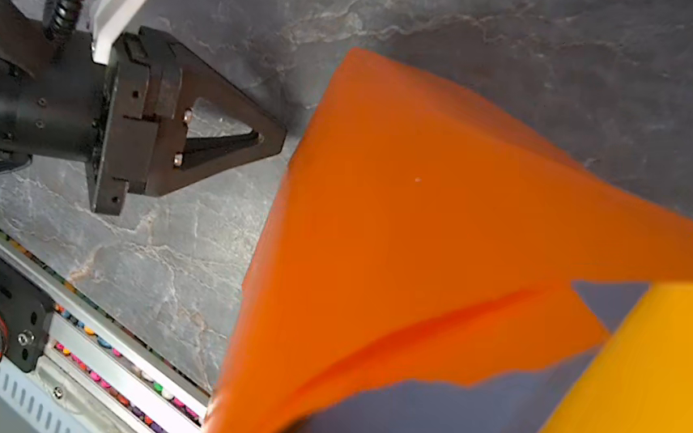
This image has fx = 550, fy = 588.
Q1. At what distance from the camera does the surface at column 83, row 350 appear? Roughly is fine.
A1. 16 inches

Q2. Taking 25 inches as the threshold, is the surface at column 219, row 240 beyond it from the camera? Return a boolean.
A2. False

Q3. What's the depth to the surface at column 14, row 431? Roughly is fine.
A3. 17 inches

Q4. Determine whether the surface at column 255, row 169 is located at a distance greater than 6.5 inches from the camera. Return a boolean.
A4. True

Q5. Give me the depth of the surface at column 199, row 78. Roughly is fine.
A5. 10 inches

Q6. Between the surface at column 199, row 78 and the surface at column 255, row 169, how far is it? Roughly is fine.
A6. 3 inches

